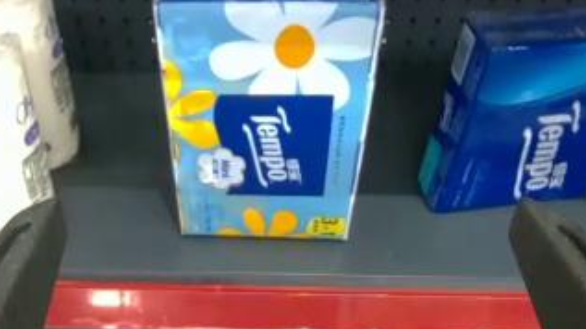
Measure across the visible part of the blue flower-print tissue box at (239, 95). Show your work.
Physical span ≈ 12.9 cm
Edge pixels: (165, 95), (370, 95)
Span in the image = 370 − 165 = 205 px
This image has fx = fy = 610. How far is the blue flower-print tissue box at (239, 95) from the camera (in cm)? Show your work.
Distance from the camera = focal length × physical span / span in the image = 610 × 12.9 / 205 = 38.4 cm
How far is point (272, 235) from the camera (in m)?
0.482
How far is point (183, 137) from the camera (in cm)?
41.4
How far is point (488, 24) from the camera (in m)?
0.415
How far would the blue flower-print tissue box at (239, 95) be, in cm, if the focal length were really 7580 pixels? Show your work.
Distance from the camera = focal length × physical span / span in the image = 7580 × 12.9 / 205 = 477.0 cm
